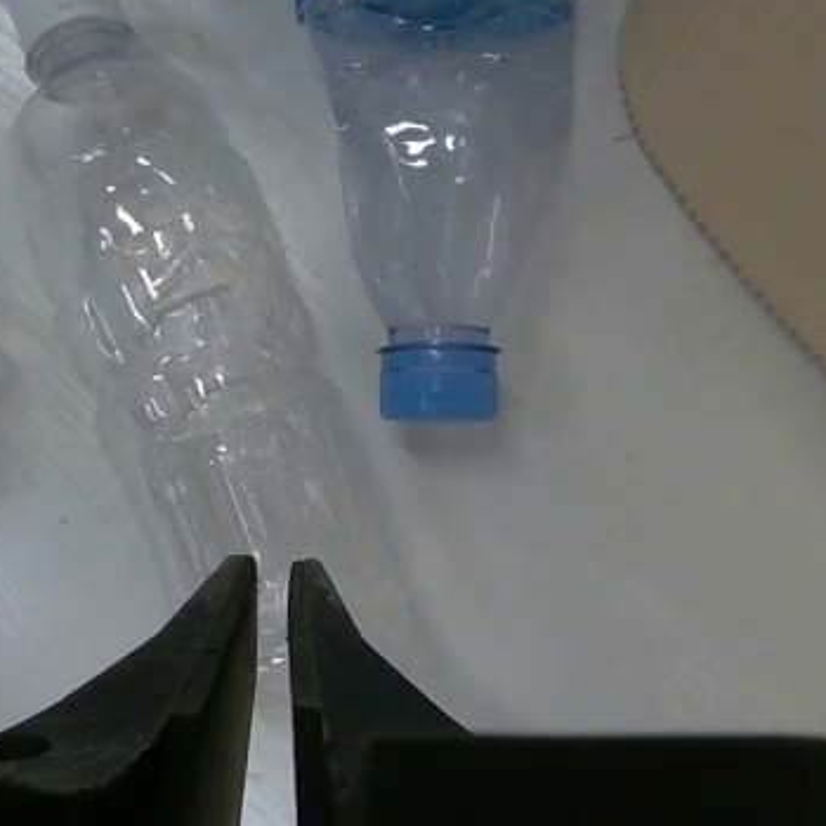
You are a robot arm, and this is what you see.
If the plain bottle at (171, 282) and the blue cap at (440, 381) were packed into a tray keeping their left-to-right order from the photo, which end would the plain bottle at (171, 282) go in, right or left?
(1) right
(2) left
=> 2
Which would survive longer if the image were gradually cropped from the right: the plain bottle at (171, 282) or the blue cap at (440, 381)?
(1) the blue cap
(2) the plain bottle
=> 2
